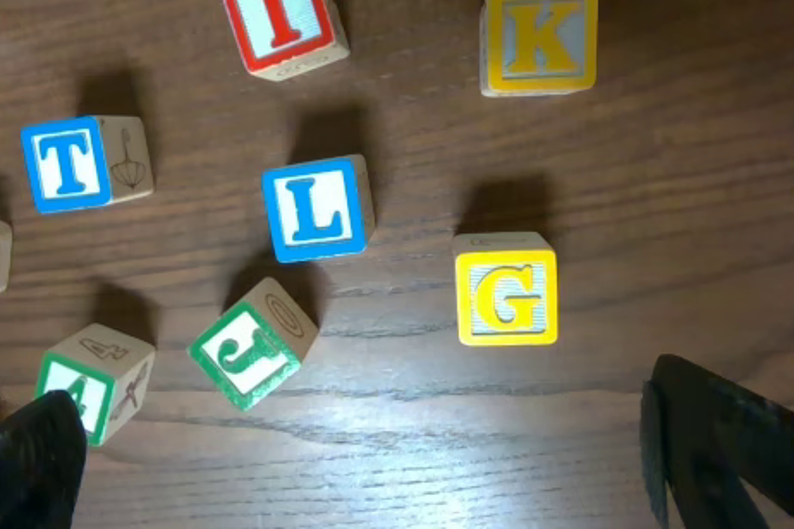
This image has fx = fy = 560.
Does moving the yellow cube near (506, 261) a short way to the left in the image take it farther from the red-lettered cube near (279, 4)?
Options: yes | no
no
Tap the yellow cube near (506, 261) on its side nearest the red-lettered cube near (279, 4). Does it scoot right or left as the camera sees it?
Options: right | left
right
